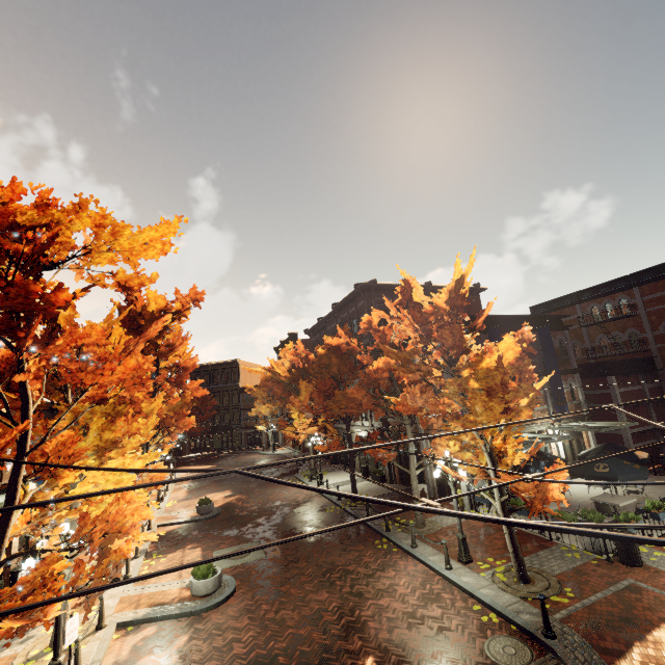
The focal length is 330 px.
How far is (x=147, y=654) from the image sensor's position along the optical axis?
8883mm

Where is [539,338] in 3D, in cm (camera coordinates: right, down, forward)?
(1259, 35, 2019)

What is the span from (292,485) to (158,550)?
18.4 m

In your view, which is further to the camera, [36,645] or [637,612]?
[36,645]

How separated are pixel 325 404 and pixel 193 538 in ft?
31.0

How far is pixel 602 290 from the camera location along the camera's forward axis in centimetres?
2556

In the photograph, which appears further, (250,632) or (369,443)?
(369,443)

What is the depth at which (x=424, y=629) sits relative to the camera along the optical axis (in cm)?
870

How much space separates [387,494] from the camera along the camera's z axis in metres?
20.4

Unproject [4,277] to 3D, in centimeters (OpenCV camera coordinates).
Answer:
(-486, -81, 493)

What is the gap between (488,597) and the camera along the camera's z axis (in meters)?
9.45

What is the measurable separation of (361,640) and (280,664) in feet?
6.78

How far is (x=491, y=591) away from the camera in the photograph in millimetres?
9727

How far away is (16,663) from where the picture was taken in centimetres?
884

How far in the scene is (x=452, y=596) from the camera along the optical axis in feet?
32.6

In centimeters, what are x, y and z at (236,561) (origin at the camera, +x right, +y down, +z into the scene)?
(-397, 947, 1375)

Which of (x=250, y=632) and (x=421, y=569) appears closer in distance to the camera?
(x=250, y=632)

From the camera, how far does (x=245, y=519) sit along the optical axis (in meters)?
19.1

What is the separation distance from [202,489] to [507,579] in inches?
962

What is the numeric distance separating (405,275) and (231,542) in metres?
14.7

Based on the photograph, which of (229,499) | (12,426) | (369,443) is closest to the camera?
(12,426)

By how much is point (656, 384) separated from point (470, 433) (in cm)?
1984

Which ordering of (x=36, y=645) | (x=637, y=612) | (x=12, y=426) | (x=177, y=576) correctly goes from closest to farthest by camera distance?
(x=12, y=426) < (x=637, y=612) < (x=36, y=645) < (x=177, y=576)
